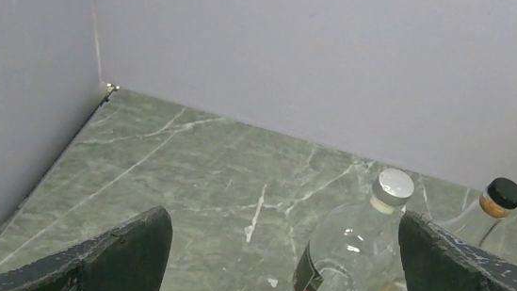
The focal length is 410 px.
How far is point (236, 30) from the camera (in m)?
0.590
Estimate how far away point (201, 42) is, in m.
0.613
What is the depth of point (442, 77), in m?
0.591
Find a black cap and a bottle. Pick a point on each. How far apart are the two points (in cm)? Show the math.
Black cap: pixel (505, 191), depth ≈ 34.1 cm
Bottle: pixel (344, 268), depth ≈ 40.4 cm
Gap across the image ≈ 15.2 cm
Depth gap = 40.4 - 34.1 = 6.3 cm
Total distance = sqrt(gap across the image^2 + depth gap^2) = sqrt(15.2^2 + 6.3^2) = 16.5 cm
